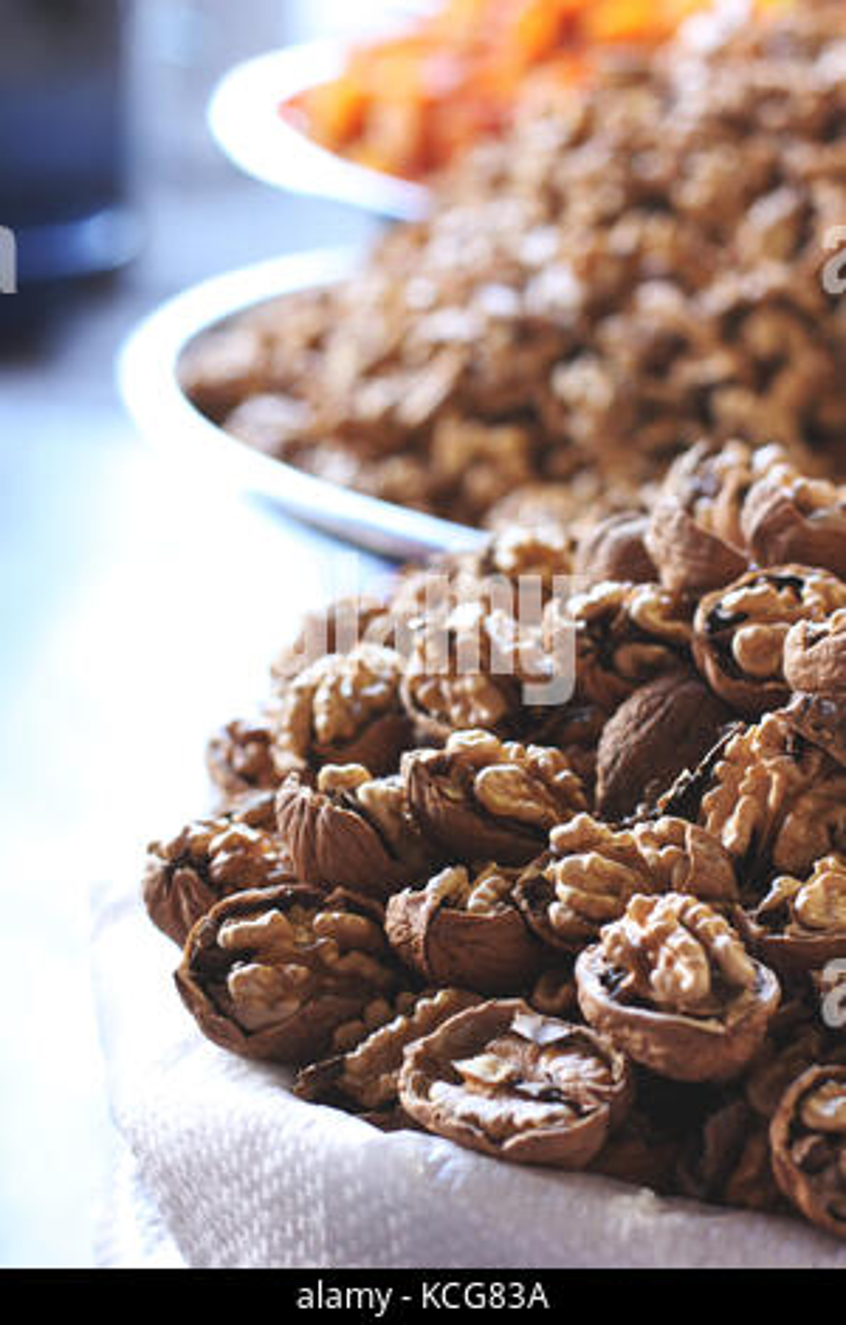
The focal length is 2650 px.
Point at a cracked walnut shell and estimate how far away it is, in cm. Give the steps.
Pixel: (289, 974)
Endpoints: (176, 979), (399, 968)
Span in pixels = √((399 - 176)² + (979 - 968)²) = 223 px
True span ≈ 4.1 cm
Depth = focal length × true span / span in pixels = 2650 × 4.1 / 223 = 48.7 cm
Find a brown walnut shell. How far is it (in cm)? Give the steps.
Pixel: (517, 1086)
Endpoints: (404, 1067), (627, 1103)
Span in pixels = √((627 - 404)² + (1103 - 1067)²) = 226 px
True span ≈ 3.8 cm
Depth = focal length × true span / span in pixels = 2650 × 3.8 / 226 = 44.6 cm
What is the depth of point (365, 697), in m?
0.54
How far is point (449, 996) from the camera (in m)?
0.47
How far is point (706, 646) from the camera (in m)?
0.51
